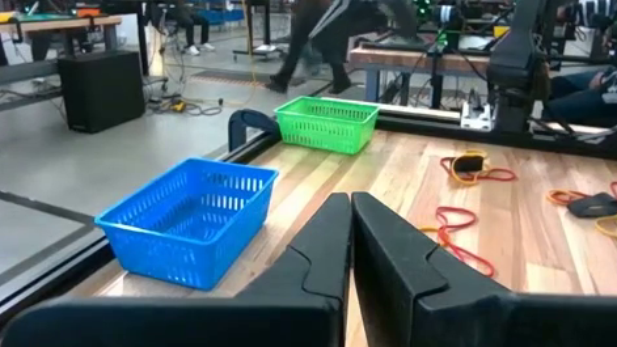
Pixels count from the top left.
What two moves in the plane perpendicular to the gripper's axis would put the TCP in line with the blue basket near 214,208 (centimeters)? 12.4 cm left and 17.9 cm down
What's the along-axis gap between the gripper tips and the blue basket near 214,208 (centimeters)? 32.4 cm
